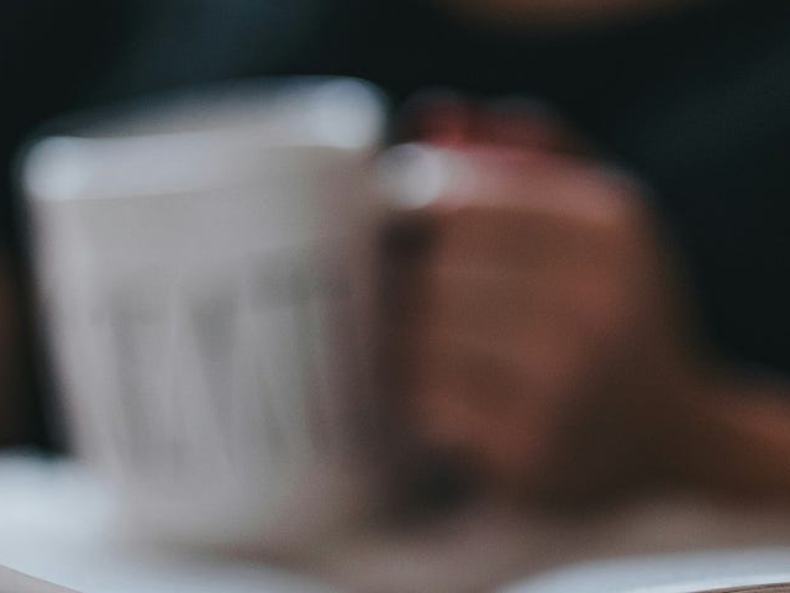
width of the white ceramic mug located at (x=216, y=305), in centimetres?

roughly 7.9 cm

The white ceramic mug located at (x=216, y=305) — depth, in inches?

The camera is 12.6 in from the white ceramic mug located at (x=216, y=305).

